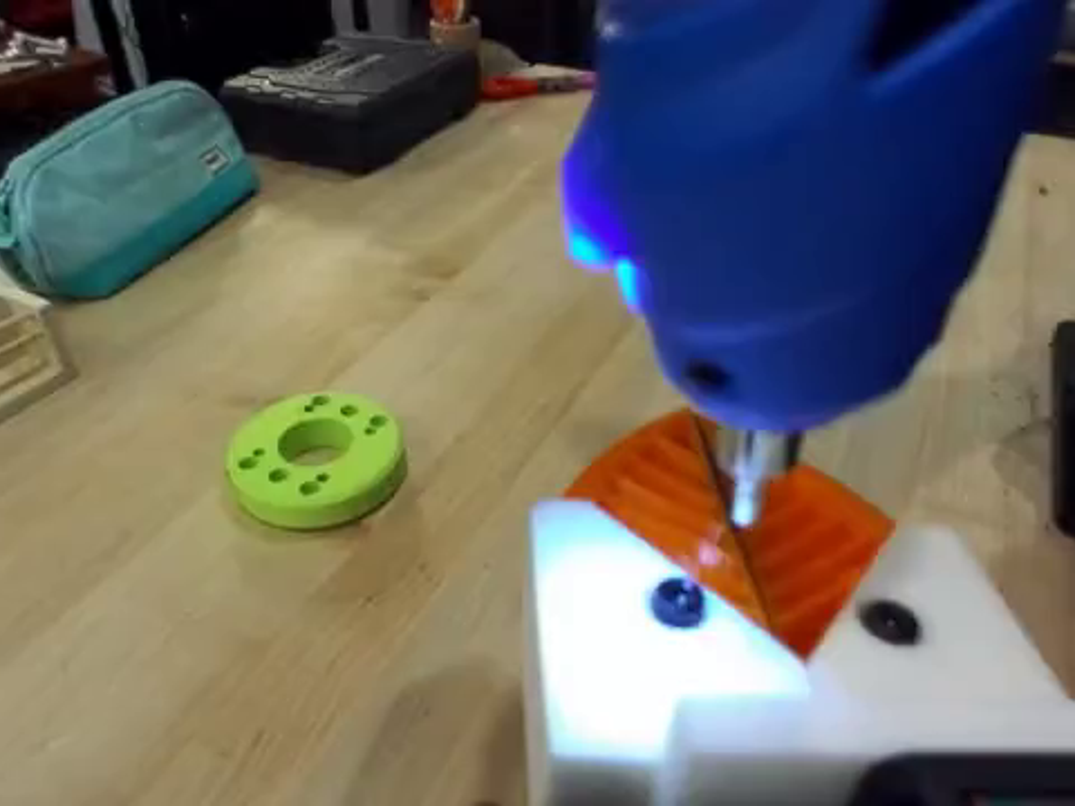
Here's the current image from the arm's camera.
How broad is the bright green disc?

~3.5 in

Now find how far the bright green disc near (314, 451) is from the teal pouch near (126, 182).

~11.5 in

